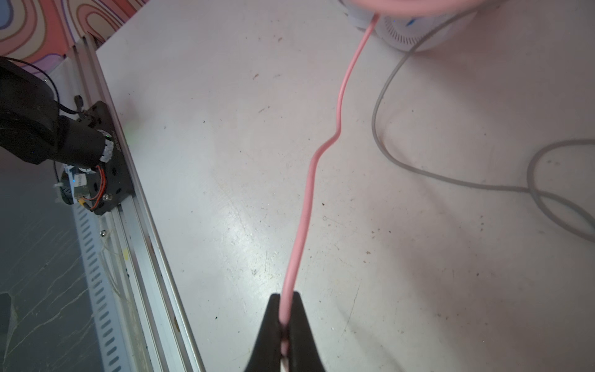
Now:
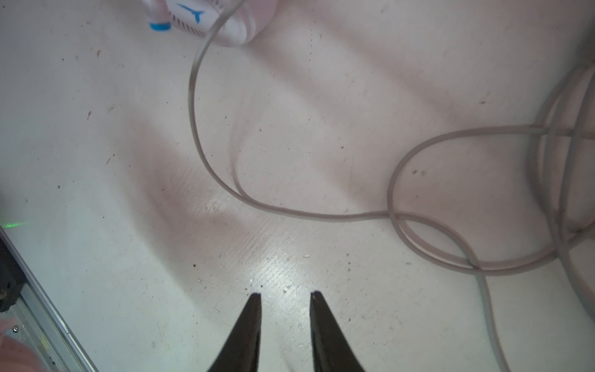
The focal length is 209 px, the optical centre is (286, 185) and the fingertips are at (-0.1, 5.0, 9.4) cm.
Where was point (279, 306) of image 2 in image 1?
[404, 252]
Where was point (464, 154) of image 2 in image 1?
out of view
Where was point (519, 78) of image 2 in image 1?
out of view
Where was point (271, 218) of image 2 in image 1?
[410, 176]
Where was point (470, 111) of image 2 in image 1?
out of view
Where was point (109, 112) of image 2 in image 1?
[275, 78]
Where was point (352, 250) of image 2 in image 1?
[486, 214]
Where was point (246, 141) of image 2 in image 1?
[397, 116]
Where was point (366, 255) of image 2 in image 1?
[500, 220]
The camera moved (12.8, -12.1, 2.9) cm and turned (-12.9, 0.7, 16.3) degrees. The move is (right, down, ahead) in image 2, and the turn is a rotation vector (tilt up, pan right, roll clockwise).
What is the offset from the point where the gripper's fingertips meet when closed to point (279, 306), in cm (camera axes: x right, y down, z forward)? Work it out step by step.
Match in image 1: (404, 252)
Lens distortion: small
Corrected for the turn = (404, 252) rotated by (12.9, -0.7, -16.3) degrees = (405, 170)
Parallax in y = 170 - 306 = -136 px
Pixels from centre = 170 - 185 = -15 px
Depth = (focal length * move down - pixels from centre * move ahead) / parallax = (209 * (-12.1) - (-15) * 2.9) / (-136) = (-2528.9 - (-43.5)) / (-136) = -2485.4 / (-136) = 18.3 cm
Right of the camera: about -0.6 cm
Down from the camera: about 10.0 cm
Offset = (right, down, depth) - fingertips = (-0.6, 10.0, 18.3) - (-0.1, 5.0, 9.4) = (-0.5, 5.0, 8.9) cm
Between the fingers? no
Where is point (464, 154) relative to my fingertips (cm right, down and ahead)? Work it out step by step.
Match in image 1: out of view, so can't triangulate
Depth: about 14.1 cm
Right of the camera: about 12.1 cm
Down from the camera: about -1.9 cm
Offset = (right, down, depth) - fingertips = (12.1, -1.9, 14.1) - (-0.1, 5.0, 9.4) = (12.2, -6.9, 4.7) cm
Between the fingers? no
